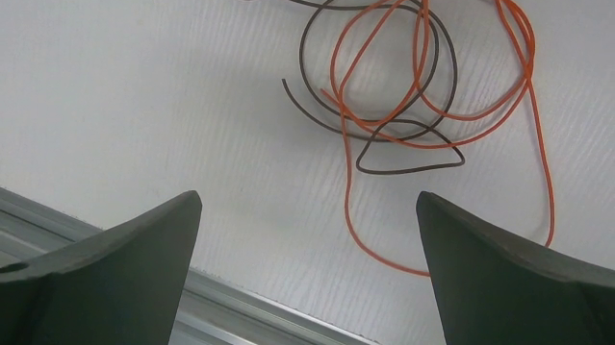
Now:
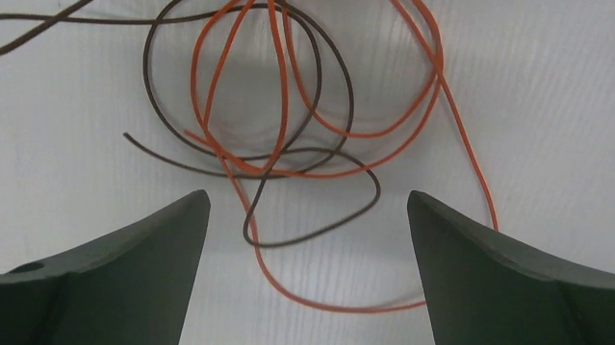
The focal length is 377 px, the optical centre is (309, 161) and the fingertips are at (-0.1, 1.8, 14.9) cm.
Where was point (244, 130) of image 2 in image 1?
[364, 99]
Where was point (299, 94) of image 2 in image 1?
[413, 79]
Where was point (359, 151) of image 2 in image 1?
[449, 131]
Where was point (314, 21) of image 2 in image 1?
[443, 23]
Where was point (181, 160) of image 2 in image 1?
[311, 112]
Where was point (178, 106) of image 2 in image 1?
[319, 71]
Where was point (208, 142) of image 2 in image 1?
[337, 102]
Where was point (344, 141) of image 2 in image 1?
[440, 120]
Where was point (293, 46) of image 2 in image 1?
[420, 41]
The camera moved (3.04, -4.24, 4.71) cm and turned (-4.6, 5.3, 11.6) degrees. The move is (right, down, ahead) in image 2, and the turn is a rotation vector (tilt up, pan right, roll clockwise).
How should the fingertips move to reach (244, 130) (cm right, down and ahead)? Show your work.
In image 1: (364, 99)
Lens distortion: small
Without the rotation = (364, 99) rotated by (4.6, -5.3, -11.6) degrees = (313, 62)
Shift in x = 313 - 244 = 69 px
Pixels from centre = 313 - 309 = 4 px
Depth = (focal length · move right - pixels from centre · move ahead) / shift = (377 · 3.04 - 4 · 4.71) / 69 = (1146.08 - 18.84) / 69 = 1127.24 / 69 = 16.3 cm
Right of the camera = (x - centre x) · depth / focal length = (244 - 309) · 16.3 / 377 = -2.8 cm
Down from the camera = (y - centre y) · depth / focal length = (130 - 161) · 16.3 / 377 = -1.3 cm
From the fingertips = (right, down, depth) - fingertips = (-2.8, -1.3, 16.3) - (-0.1, 1.8, 14.9) = (-2.7, -3.1, 1.4) cm
Would the fingertips close on that exact spot? no
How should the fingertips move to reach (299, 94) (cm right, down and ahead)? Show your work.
In image 1: (413, 79)
Lens distortion: small
Without the rotation = (413, 79) rotated by (4.6, -5.3, -11.6) degrees = (357, 33)
Shift in y = 33 - 94 = -61 px
Pixels from centre = 33 - 161 = -128 px
Depth = (focal length · move down - pixels from centre · move ahead) / shift = (377 · (-4.24) - (-128) · 4.71) / (-61) = (-1598.48 - (-602.88)) / (-61) = -995.6 / (-61) = 16.3 cm
Right of the camera = (x - centre x) · depth / focal length = (299 - 309) · 16.3 / 377 = -0.4 cm
Down from the camera = (y - centre y) · depth / focal length = (94 - 161) · 16.3 / 377 = -2.9 cm
From the fingertips = (right, down, depth) - fingertips = (-0.4, -2.9, 16.3) - (-0.1, 1.8, 14.9) = (-0.3, -4.7, 1.4) cm
Would the fingertips close on that exact spot? no
